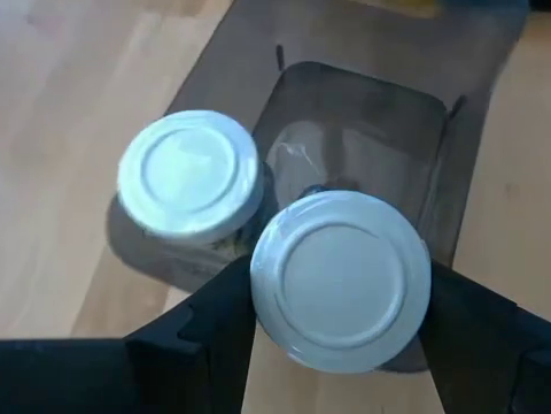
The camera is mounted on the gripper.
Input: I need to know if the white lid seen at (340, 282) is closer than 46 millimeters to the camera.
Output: No.
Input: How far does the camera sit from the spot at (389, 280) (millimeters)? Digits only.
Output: 87
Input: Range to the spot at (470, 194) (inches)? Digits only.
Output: 8.9
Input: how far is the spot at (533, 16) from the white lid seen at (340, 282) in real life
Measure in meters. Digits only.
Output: 0.311
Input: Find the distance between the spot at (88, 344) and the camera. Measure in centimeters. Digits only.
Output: 3.7
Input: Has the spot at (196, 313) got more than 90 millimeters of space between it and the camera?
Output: No.
